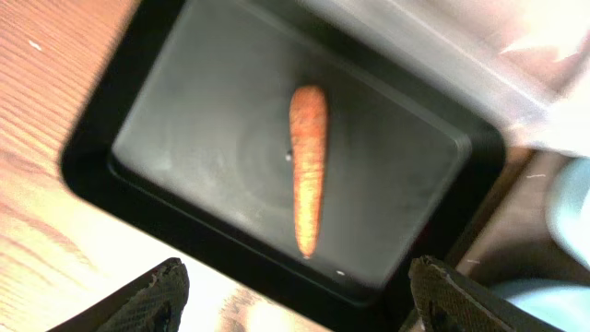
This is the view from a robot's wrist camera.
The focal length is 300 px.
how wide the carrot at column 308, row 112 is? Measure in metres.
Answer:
Somewhere near 0.022 m.
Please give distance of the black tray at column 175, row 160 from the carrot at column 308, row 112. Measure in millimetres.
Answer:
Around 112 mm.
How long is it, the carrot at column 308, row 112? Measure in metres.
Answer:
Roughly 0.131 m at its longest.
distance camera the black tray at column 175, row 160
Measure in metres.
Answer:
0.235 m from the camera.
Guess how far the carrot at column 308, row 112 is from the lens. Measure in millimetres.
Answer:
Roughly 210 mm from the viewpoint.
